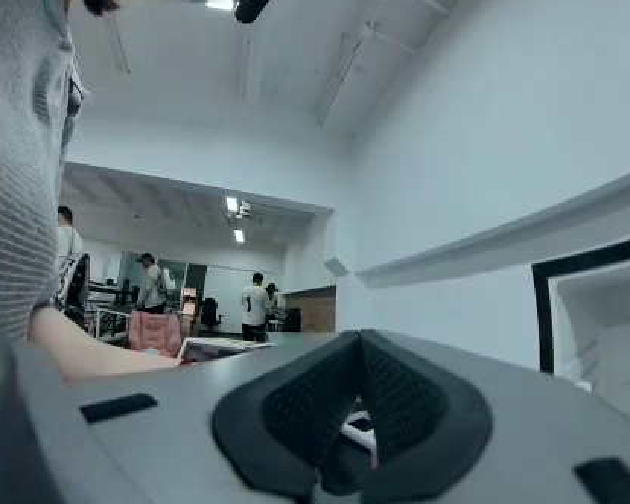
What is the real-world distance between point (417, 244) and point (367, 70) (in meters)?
1.675

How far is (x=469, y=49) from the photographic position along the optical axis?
0.846 metres

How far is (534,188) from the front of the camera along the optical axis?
605mm

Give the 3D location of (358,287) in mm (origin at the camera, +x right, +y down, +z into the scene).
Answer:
(401, 335, 2145)

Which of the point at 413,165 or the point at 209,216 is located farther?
the point at 209,216

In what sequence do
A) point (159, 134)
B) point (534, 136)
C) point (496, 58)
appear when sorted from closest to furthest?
1. point (534, 136)
2. point (496, 58)
3. point (159, 134)

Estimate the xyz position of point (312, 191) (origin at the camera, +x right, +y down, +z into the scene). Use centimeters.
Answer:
(-3.4, -63.9, 238.4)

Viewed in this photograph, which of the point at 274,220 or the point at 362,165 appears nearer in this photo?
the point at 362,165

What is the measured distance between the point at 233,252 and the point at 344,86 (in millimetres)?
4765

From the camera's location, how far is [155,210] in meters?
5.256

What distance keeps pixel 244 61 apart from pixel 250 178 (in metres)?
1.191

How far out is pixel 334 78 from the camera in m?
1.941

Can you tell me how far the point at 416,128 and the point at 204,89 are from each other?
8.144 ft

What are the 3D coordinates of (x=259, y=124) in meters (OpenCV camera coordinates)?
(-0.671, -1.418, 2.379)

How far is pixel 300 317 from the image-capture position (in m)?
4.274

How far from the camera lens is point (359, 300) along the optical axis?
2110 mm

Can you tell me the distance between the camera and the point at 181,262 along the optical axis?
5.466m

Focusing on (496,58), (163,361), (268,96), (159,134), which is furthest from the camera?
(268,96)

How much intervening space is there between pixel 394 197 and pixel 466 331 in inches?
40.55

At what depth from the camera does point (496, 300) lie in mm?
862

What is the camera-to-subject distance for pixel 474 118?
0.878m

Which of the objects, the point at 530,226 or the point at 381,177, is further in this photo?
the point at 381,177

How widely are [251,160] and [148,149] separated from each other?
1.117 m
